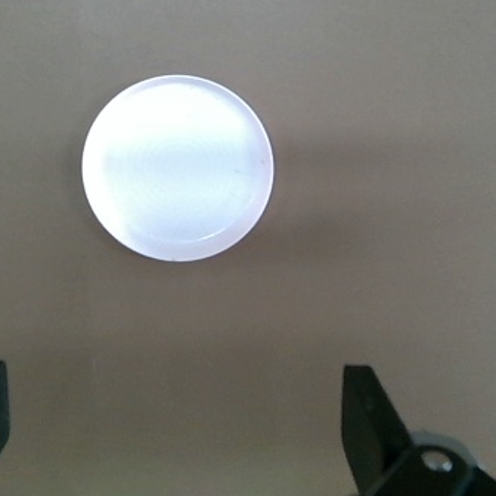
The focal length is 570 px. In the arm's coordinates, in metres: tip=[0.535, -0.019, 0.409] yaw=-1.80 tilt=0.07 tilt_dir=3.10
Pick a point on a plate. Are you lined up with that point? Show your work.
Plate: pixel (177, 164)
Where the gripper would land: (198, 155)
Gap right in the image ~ -0.021 m
Gap up in the image ~ -0.009 m
Image right, in the arm's axes = (cos(yaw), sin(yaw)) = (cos(-1.80), sin(-1.80)) = (-0.227, -0.974)
Image up, in the arm's axes = (-sin(yaw), cos(yaw)) = (0.974, -0.227)
Move = gap right * image right + gap up * image up = -0.021 * (-0.227, -0.974) + (-0.009) * (0.974, -0.227) = (-0.004, 0.022) m
New position = tip + move = (0.535, -0.019) + (-0.004, 0.022) = (0.531, 0.003) m
Length of the move = sqrt((-0.004)**2 + 0.022**2) = 0.022 m
Lined up (within 0.02 m)? 0.022 >= 0.02, so no
